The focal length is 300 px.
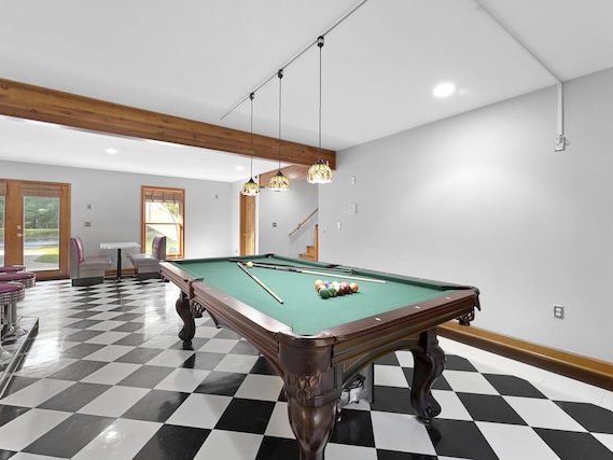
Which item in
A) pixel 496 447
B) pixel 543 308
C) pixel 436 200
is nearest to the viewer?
pixel 496 447

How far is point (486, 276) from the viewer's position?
3098mm

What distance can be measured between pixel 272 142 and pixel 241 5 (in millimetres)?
2615

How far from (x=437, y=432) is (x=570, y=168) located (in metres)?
2.40

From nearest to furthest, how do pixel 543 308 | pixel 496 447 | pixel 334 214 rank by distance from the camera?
pixel 496 447 < pixel 543 308 < pixel 334 214

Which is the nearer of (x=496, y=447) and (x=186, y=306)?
(x=496, y=447)

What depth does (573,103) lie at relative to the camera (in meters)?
2.54

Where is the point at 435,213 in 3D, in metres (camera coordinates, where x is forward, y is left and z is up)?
(3.52, -1.53, 0.19)

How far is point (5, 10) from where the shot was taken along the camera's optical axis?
1722mm

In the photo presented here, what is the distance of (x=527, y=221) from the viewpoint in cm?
280

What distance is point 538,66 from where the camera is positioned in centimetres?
234

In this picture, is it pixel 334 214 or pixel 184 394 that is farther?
pixel 334 214

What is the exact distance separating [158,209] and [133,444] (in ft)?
22.9

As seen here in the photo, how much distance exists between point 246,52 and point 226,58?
19 centimetres

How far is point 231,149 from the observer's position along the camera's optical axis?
392 centimetres

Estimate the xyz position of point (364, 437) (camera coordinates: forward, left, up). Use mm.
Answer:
(1710, -334, -1199)

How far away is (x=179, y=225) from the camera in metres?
7.95

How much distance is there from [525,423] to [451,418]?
17.0 inches

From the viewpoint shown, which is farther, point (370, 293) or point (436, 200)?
point (436, 200)

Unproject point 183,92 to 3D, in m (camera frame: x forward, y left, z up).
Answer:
(2.82, 1.18, 1.32)

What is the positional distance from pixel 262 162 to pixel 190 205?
10.6 ft

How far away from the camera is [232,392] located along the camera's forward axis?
2155 mm

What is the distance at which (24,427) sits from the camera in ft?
5.72
